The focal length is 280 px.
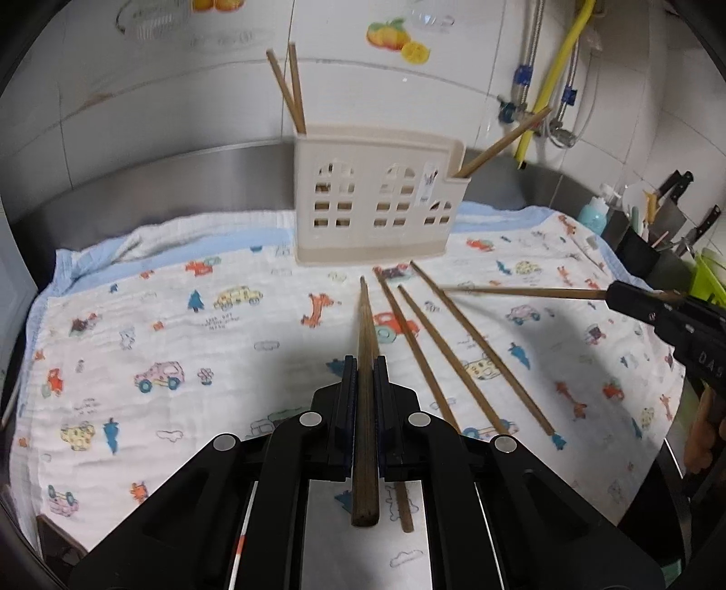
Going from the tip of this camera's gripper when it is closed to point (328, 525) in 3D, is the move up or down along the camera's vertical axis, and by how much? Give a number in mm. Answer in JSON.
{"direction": "down", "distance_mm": 110}

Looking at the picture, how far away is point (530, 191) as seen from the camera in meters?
0.523

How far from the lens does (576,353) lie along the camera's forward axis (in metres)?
0.254

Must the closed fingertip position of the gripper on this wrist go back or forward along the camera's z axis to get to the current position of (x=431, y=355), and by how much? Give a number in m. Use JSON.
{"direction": "forward", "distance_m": 0.107}

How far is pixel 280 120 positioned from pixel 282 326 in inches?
10.28

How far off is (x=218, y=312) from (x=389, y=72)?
1.214ft

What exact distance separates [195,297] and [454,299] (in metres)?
0.274

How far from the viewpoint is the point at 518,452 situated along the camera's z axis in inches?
2.36

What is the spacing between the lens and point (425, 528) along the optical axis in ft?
0.430

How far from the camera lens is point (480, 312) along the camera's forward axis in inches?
11.21

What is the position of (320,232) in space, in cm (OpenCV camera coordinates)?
(-4.7, -6.3, 28.1)

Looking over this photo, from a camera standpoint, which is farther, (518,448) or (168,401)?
(168,401)

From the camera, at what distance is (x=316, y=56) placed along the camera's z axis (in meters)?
0.251

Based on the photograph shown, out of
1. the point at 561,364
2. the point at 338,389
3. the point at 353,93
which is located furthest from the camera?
the point at 353,93

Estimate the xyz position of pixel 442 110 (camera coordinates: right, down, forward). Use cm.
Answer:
(12.0, -28.8, 36.1)

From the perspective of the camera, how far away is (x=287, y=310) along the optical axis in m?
0.254

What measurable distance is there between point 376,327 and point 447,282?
0.113m

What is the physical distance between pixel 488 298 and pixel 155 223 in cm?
43.4

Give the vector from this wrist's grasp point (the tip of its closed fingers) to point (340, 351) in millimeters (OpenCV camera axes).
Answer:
(-21, 14, 99)

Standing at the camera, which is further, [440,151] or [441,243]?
[441,243]

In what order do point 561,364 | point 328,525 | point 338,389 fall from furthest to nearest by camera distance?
point 561,364 > point 328,525 > point 338,389

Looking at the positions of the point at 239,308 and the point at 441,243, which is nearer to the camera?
the point at 239,308

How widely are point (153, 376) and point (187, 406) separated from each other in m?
0.047

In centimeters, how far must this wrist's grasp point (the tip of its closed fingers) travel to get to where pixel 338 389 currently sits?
3.4

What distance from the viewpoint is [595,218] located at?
42.7 centimetres

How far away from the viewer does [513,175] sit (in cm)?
47.4

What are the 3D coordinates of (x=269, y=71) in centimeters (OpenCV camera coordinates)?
(-11.8, -27.1, 24.6)
